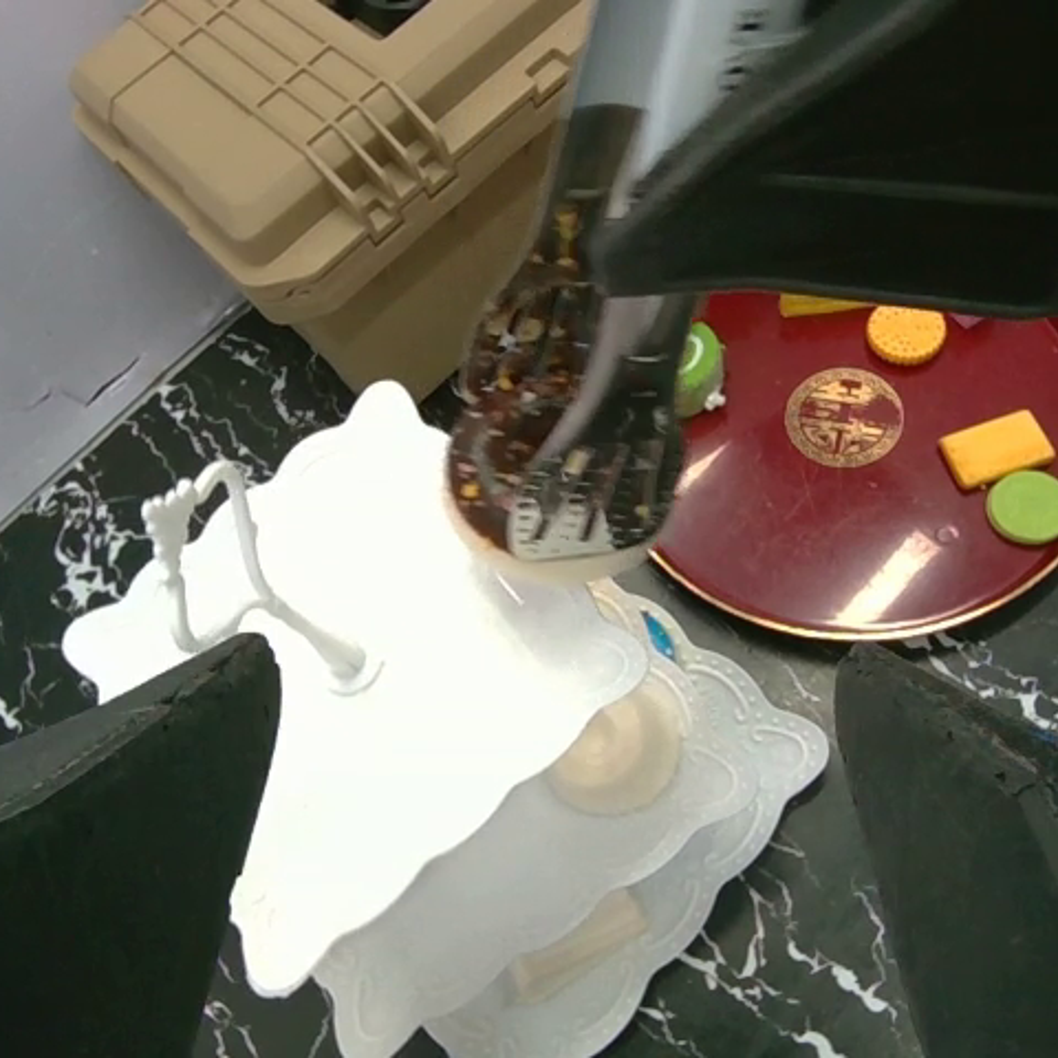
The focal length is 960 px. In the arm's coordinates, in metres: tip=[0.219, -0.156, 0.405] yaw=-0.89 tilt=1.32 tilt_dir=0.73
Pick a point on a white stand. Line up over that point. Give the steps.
White stand: pixel (536, 772)
Where the gripper would land: (677, 848)
Gap right in the picture ≈ -0.032 m
Gap up in the picture ≈ 0.008 m
Picture right, in the arm's axes = (cos(yaw), sin(yaw)) = (cos(-0.89), sin(-0.89)) = (0.629, -0.777)
Picture up, in the arm's axes = (-sin(yaw), cos(yaw)) = (0.777, 0.629)
Move = gap right × picture right + gap up × picture up = -0.032 × (0.629, -0.777) + 0.008 × (0.777, 0.629) = (-0.014, 0.030) m
New position = tip + move = (0.219, -0.156) + (-0.014, 0.030) = (0.205, -0.126) m
Distance to move = √((-0.014)² + 0.030²) = 0.033 m
Lined up to begin with (within 0.02 m)? 0.033 ≥ 0.02, so no
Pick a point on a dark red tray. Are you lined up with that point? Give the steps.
Dark red tray: pixel (829, 538)
Where the gripper would land: (677, 848)
Gap right in the picture ≈ 0.087 m
Gap up in the picture ≈ 0.188 m
Picture right, in the arm's axes = (cos(yaw), sin(yaw)) = (cos(-0.89), sin(-0.89)) = (0.629, -0.777)
Picture up, in the arm's axes = (-sin(yaw), cos(yaw)) = (0.777, 0.629)
Move = gap right × picture right + gap up × picture up = 0.087 × (0.629, -0.777) + 0.188 × (0.777, 0.629) = (0.201, 0.051) m
New position = tip + move = (0.219, -0.156) + (0.201, 0.051) = (0.420, -0.105) m
Distance to move = √(0.201² + 0.051²) = 0.207 m
Lined up (within 0.02 m)? 0.207 ≥ 0.02, so no
